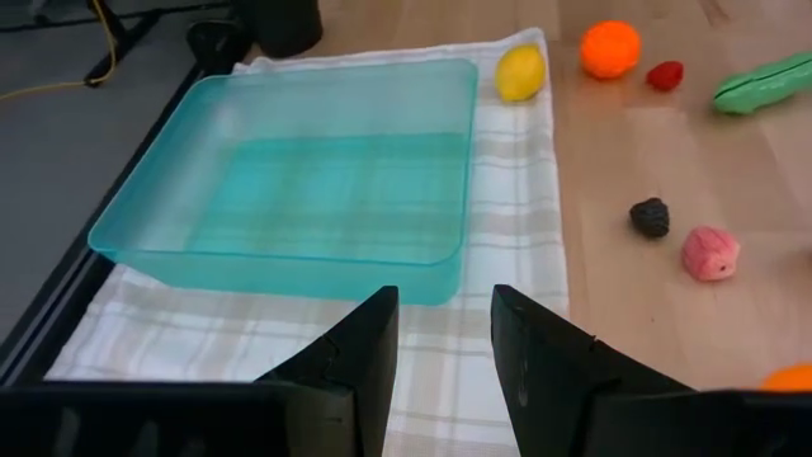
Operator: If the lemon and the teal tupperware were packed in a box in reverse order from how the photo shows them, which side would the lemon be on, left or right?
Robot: left
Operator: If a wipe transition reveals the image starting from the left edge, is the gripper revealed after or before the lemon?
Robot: before
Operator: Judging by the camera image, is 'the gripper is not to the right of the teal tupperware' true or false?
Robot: false
